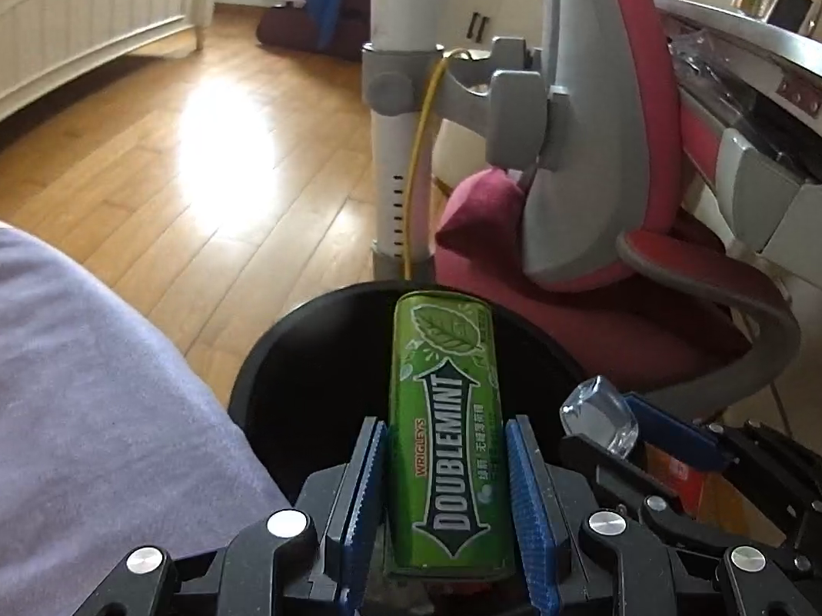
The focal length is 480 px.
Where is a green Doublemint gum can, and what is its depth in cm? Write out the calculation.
Location: (448, 432)
Edges: (390, 438), (503, 438)
Span in pixels = 503 − 390 = 113 px
True span ≈ 2.7 cm
Distance from the camera = focal length × true span ÷ span in pixels = 480 × 2.7 ÷ 113 = 11.5 cm
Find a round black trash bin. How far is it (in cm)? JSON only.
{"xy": [314, 347], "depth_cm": 33.9}
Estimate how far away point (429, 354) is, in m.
0.126
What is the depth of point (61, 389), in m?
0.128
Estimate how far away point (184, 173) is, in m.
1.163
